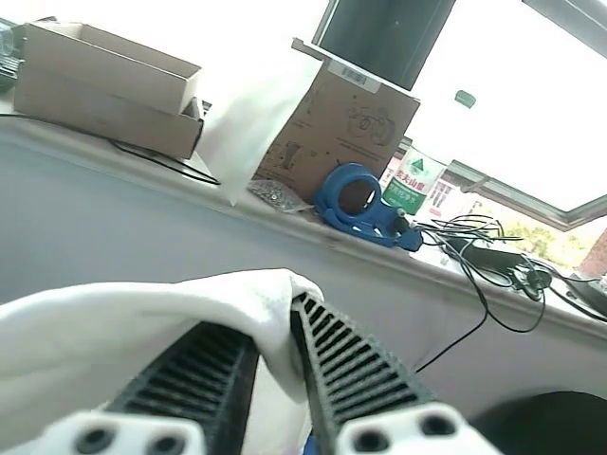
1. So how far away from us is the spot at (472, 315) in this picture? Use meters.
0.748 m.
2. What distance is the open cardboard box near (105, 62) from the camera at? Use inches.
21.4 in.
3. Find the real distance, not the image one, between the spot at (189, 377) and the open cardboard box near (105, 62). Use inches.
21.7 in.
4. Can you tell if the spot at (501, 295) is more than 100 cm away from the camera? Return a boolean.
False
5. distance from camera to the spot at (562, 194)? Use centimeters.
110.7 cm.
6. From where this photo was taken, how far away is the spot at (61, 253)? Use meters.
0.551 m.
